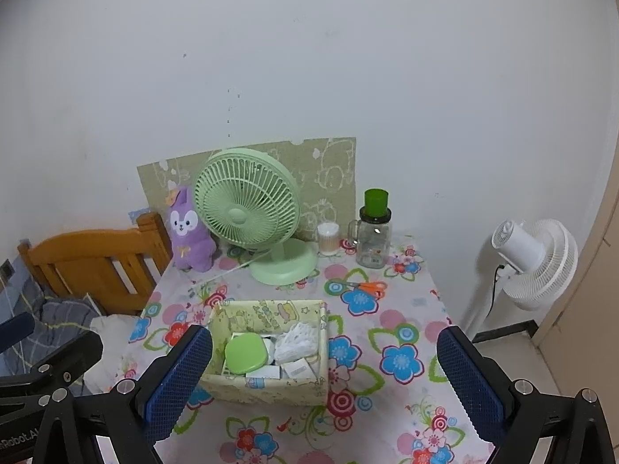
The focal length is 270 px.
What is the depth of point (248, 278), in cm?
65.1
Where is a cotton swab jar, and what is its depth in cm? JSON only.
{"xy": [328, 237], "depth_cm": 67.0}
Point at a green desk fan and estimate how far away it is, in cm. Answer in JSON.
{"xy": [248, 208], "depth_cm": 45.8}
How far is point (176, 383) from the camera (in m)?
0.073
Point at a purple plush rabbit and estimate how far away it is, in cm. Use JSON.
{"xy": [191, 231], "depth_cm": 62.6}
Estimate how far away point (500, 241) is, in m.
0.642
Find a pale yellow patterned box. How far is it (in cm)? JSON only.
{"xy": [264, 390], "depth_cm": 34.4}
